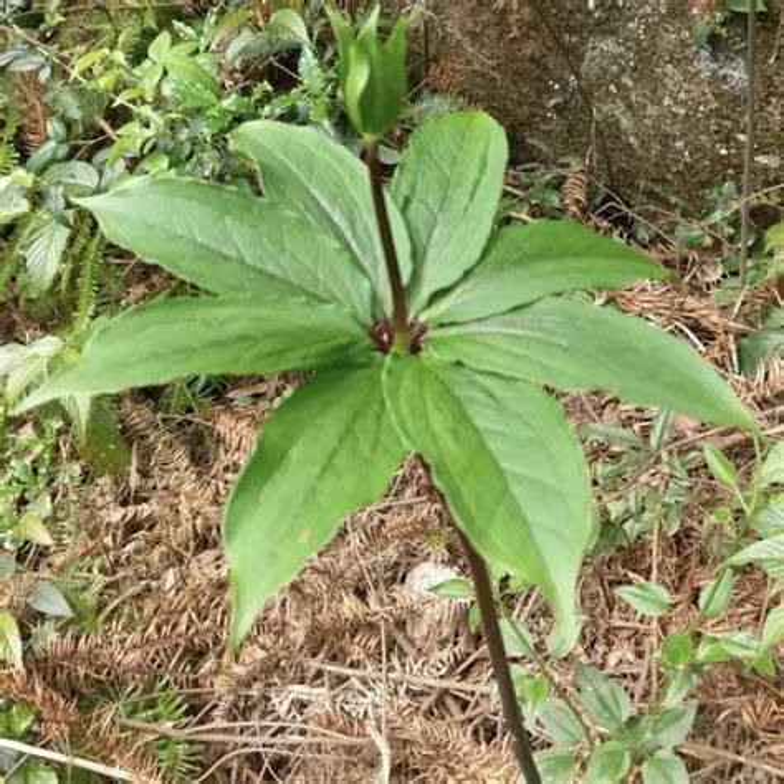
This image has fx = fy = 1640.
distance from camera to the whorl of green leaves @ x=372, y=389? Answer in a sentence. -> The camera is separated from the whorl of green leaves @ x=372, y=389 by 574mm.
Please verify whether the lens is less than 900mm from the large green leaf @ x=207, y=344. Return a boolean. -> true
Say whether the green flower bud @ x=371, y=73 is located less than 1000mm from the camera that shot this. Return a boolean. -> true
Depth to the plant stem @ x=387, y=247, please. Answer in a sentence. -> The distance between the lens and the plant stem @ x=387, y=247 is 563mm.
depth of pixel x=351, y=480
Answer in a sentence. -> The distance from the camera to pixel x=351, y=480 is 543mm.
